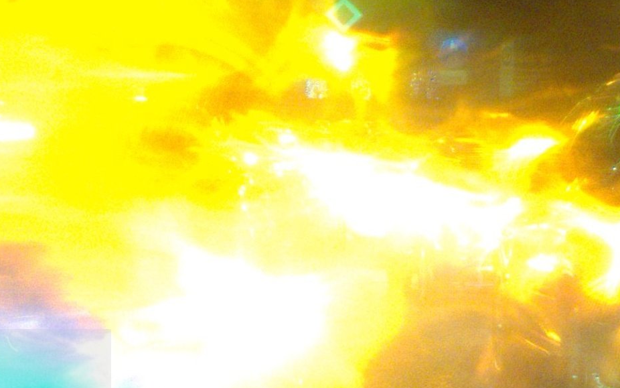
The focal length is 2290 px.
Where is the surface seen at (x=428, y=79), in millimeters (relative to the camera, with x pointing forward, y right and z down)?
(46204, 2387, -2281)

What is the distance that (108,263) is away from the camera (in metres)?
5.60

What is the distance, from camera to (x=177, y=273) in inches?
221

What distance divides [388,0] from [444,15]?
1.24 metres

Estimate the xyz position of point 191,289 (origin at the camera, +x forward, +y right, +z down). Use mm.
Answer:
(5645, -293, 233)

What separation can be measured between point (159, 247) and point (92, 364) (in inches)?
13.1

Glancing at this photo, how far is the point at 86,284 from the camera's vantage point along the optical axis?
18.4 feet

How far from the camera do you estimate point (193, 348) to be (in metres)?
5.66

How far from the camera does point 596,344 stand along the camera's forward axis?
986 centimetres

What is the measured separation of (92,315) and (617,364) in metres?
4.66

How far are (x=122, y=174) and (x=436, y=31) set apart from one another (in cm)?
4449

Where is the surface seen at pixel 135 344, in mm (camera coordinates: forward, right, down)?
(5632, -429, 366)

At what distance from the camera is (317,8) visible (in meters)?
49.9

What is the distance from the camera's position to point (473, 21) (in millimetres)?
46101

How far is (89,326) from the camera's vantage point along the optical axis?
564cm

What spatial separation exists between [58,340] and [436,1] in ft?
147

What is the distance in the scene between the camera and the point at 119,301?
18.6ft

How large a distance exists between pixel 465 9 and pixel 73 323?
44698 mm
